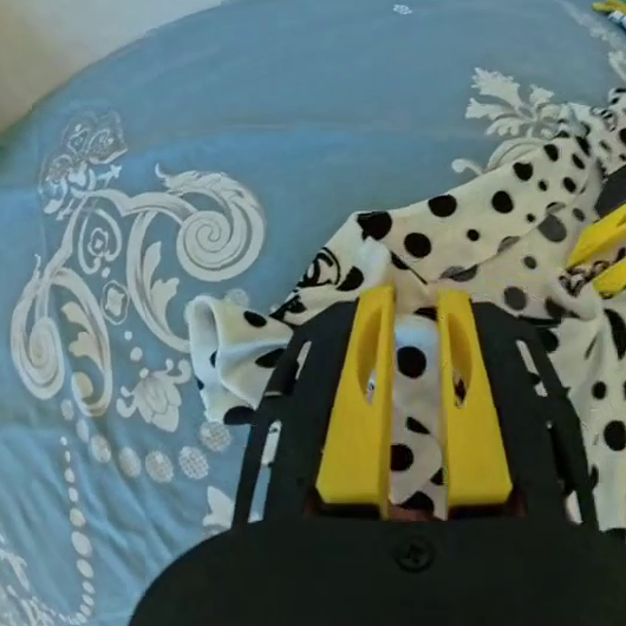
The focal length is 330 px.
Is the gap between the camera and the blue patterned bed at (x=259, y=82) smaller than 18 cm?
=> No
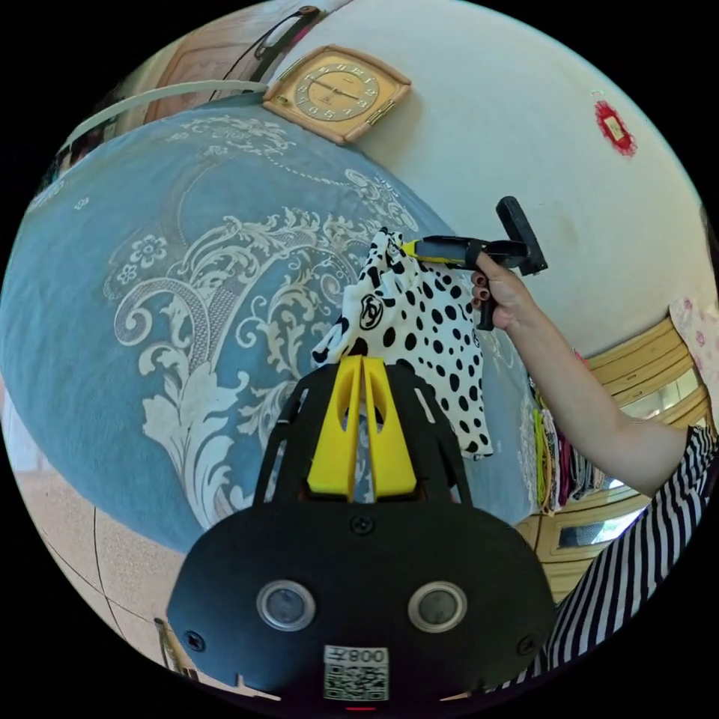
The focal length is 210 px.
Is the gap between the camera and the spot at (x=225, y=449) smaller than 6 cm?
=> No
